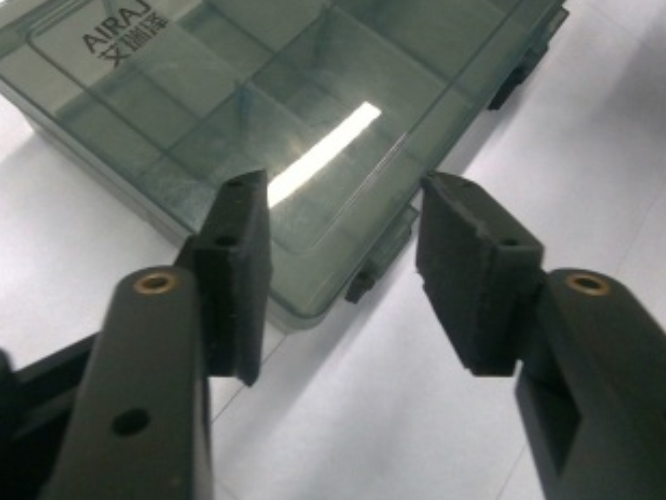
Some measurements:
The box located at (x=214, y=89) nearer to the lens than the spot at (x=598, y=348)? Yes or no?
no
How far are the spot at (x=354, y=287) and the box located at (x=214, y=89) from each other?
Roughly 0.083 m.
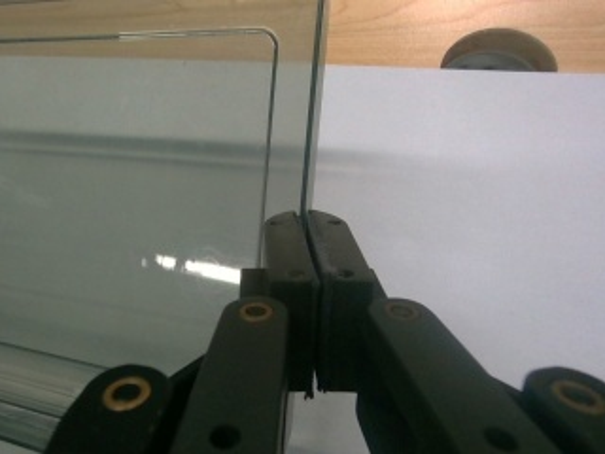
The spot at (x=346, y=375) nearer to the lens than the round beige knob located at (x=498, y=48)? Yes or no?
yes
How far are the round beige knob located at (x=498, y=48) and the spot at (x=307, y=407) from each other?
Roughly 0.185 m.
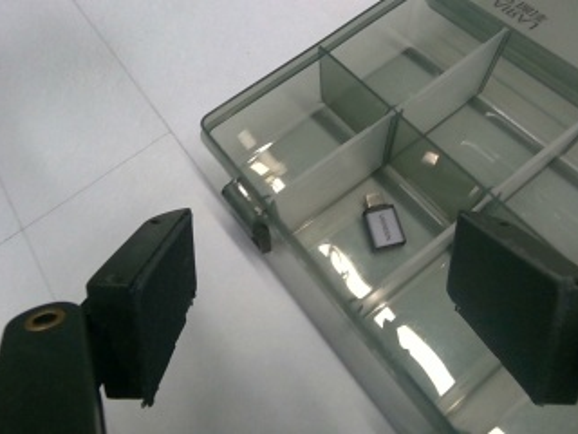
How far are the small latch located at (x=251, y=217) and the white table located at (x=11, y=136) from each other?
Roughly 0.172 m.
